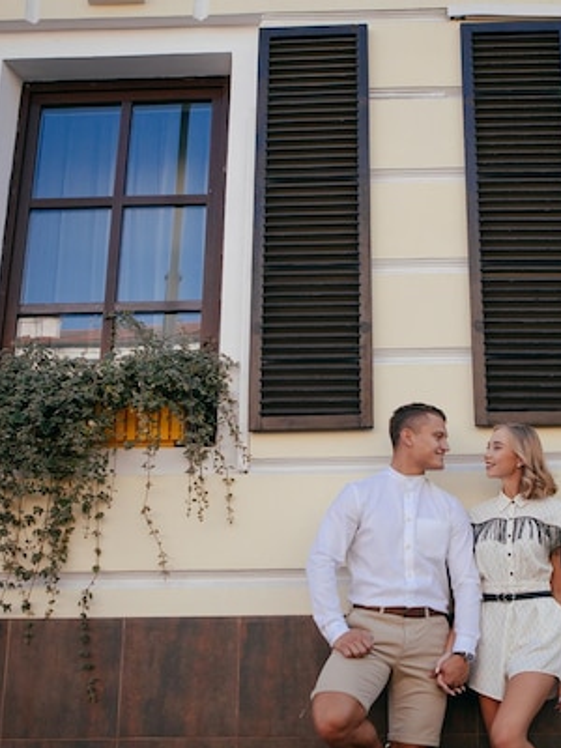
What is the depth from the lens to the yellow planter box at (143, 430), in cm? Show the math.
Edges: (113, 428), (184, 428)
Real size across the view: about 34.4 cm
Size in pixels = 184 - 113 = 71 px
Focal length: about 830 px
Distance = focal length * real size / size in pixels = 830 * 34.4 / 71 = 402.1 cm
